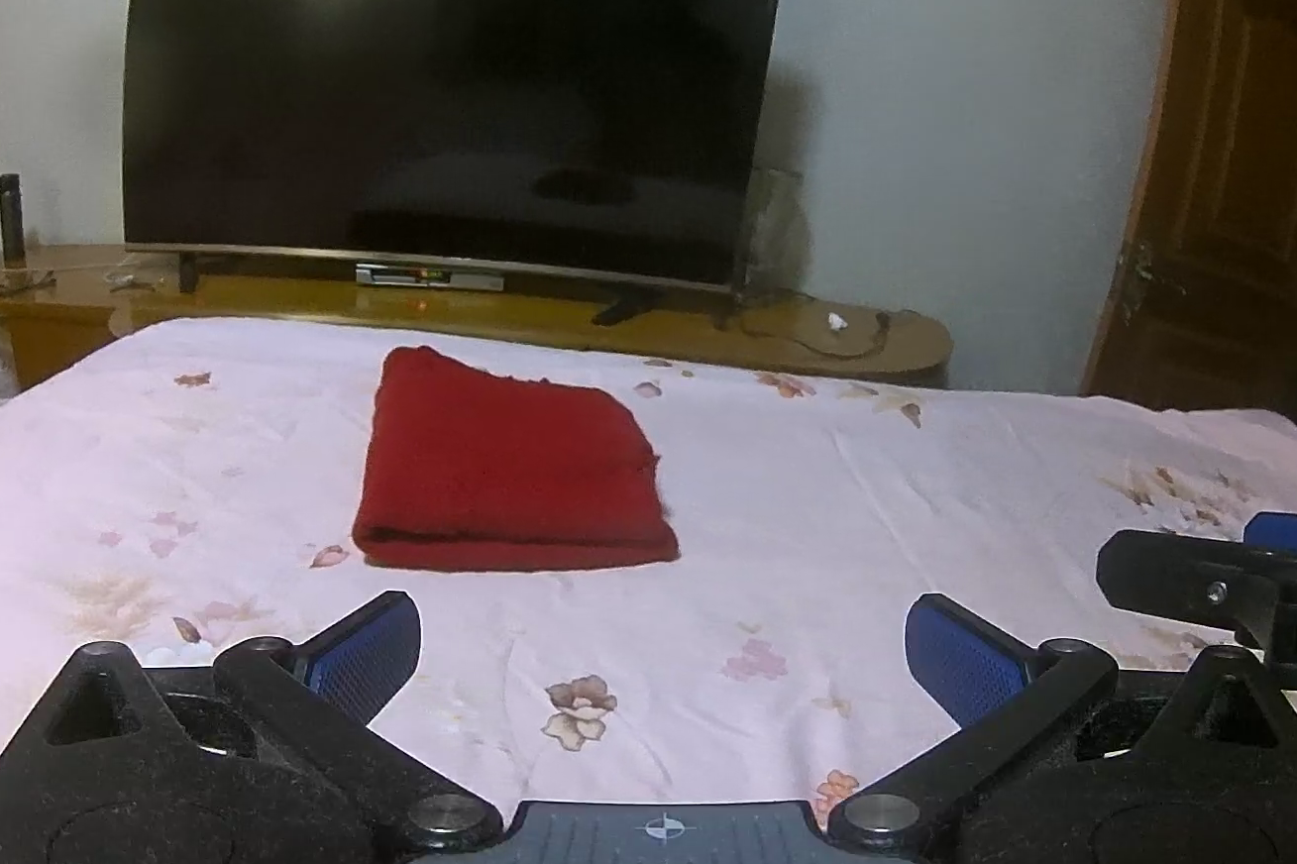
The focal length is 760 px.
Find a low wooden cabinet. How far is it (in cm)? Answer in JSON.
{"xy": [468, 307], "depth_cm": 121.4}
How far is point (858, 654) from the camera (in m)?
0.393
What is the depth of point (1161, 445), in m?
0.813
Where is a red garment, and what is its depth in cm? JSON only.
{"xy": [507, 466], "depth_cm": 53.2}
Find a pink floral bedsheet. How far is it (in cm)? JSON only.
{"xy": [914, 510], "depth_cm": 56.3}
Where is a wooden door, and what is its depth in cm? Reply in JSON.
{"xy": [1241, 173], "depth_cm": 133.2}
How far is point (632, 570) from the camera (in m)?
0.438
